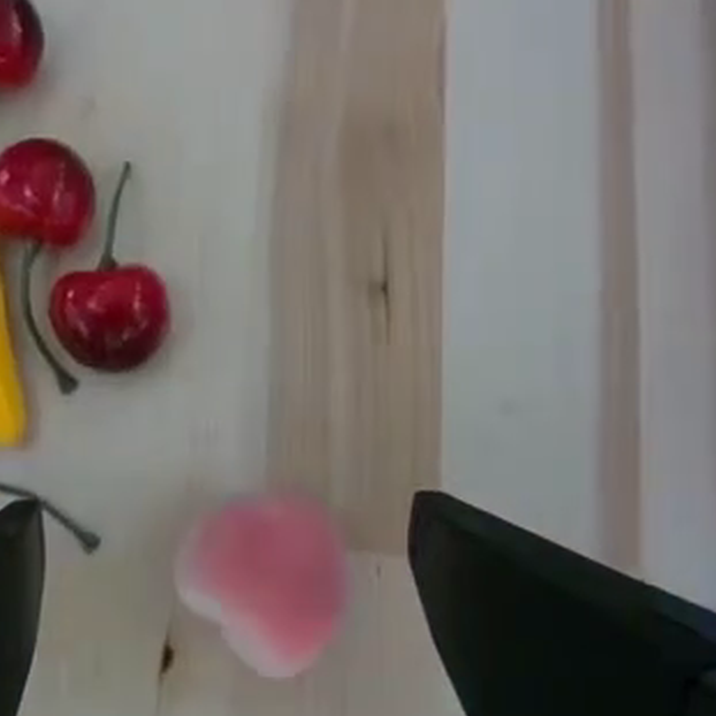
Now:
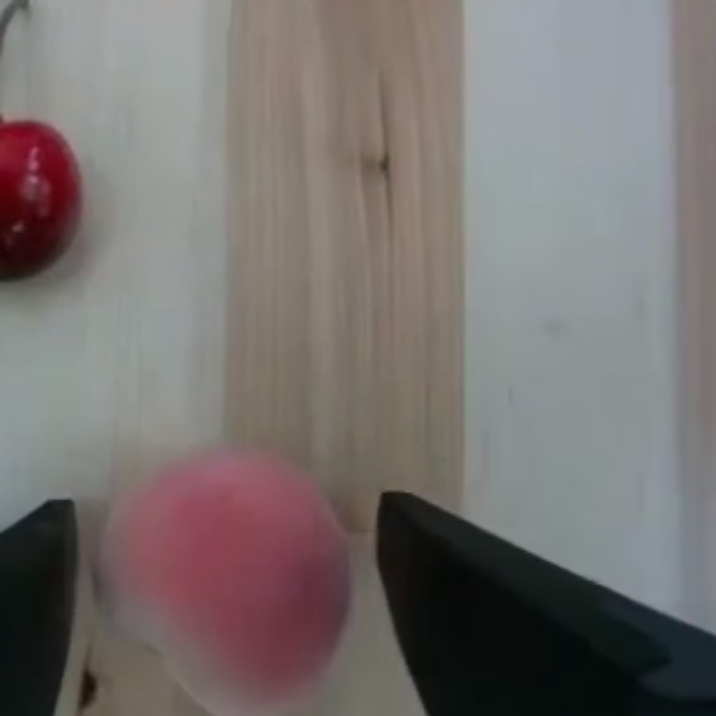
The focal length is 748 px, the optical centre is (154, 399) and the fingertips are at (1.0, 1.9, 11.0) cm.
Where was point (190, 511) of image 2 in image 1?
[240, 530]
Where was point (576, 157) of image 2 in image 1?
[528, 282]
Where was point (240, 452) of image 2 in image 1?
[278, 494]
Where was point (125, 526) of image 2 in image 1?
[194, 541]
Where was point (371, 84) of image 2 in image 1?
[376, 228]
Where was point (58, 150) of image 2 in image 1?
[154, 284]
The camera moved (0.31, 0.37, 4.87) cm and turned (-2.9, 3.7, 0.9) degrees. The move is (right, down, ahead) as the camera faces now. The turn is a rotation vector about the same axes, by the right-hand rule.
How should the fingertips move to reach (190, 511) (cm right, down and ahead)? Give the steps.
Match in image 1: (240, 530)
Lens distortion: small
Corrected for the turn = (240, 530) rotated by (2.9, -3.7, -0.9) degrees = (193, 490)
Parallax in y = 490 - 511 = -21 px
Pixels from centre = 490 - 399 = 91 px
Depth = (focal length * move down - pixels from centre * move ahead) / parallax = (748 * 0.37 - 91 * 4.87) / (-21) = (276.76 - 443.17) / (-21) = -166.41 / (-21) = 7.9 cm
Right of the camera = (x - centre x) * depth / focal length = (190 - 154) * 7.9 / 748 = 0.4 cm
Down from the camera = (y - centre y) * depth / focal length = (511 - 399) * 7.9 / 748 = 1.2 cm
Offset = (right, down, depth) - fingertips = (0.4, 1.2, 7.9) - (1.0, 1.9, 11.0) = (-0.6, -0.7, -3.1) cm
If I closed now, would that point be between the fingertips? maybe
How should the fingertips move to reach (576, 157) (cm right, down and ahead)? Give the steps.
Match in image 1: (528, 282)
Lens distortion: small
Corrected for the turn = (528, 282) rotated by (2.9, -3.7, -0.9) degrees = (470, 242)
Parallax in x = 470 - 576 = -106 px
Pixels from centre = 470 - 154 = 316 px
Depth = (focal length * move right - pixels from centre * move ahead) / parallax = (748 * 0.31 - 316 * 4.87) / (-106) = (231.88 - 1538.92) / (-106) = -1307.04 / (-106) = 12.3 cm
Right of the camera = (x - centre x) * depth / focal length = (576 - 154) * 12.3 / 748 = 6.9 cm
Down from the camera = (y - centre y) * depth / focal length = (157 - 399) * 12.3 / 748 = -4.0 cm
Offset = (right, down, depth) - fingertips = (6.9, -4.0, 12.3) - (1.0, 1.9, 11.0) = (5.9, -5.9, 1.3) cm
If I closed now, would that point be between the fingertips? no
